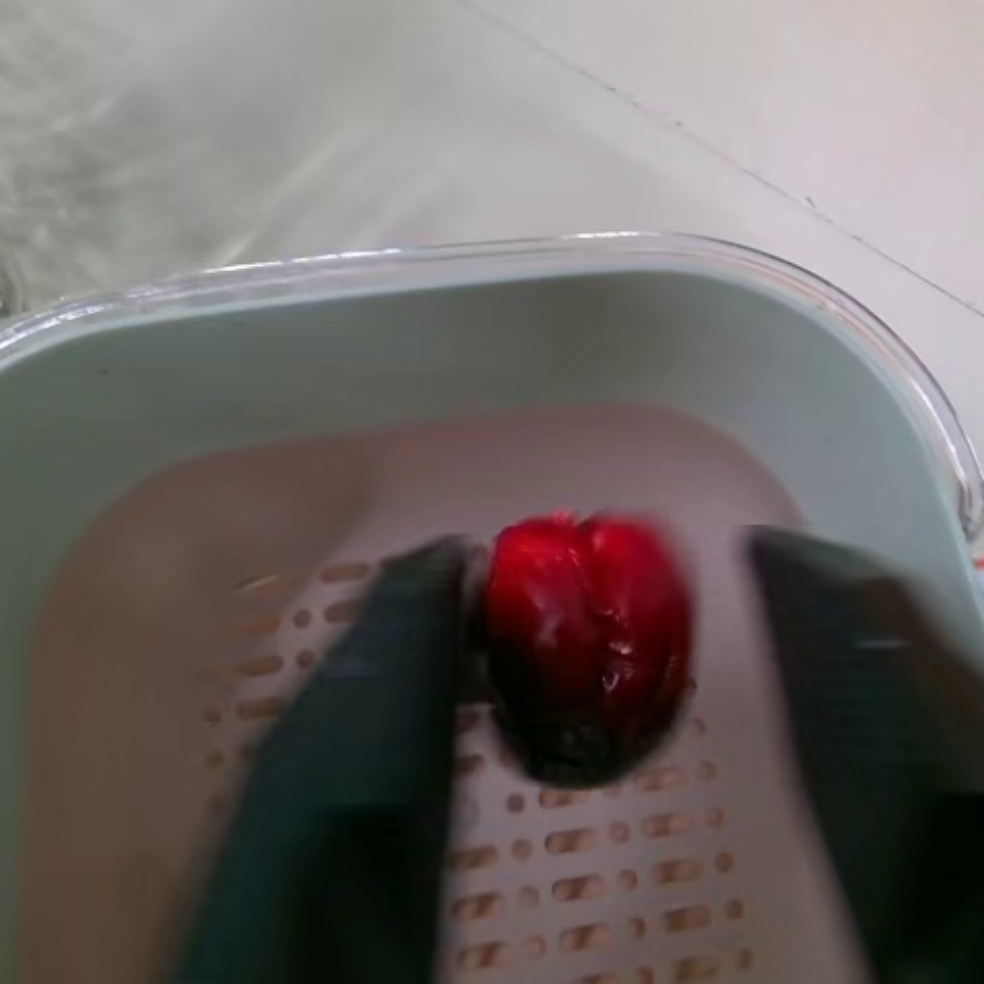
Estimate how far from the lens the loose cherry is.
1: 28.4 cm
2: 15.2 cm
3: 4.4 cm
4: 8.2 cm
4
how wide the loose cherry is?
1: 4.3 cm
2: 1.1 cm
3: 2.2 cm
3
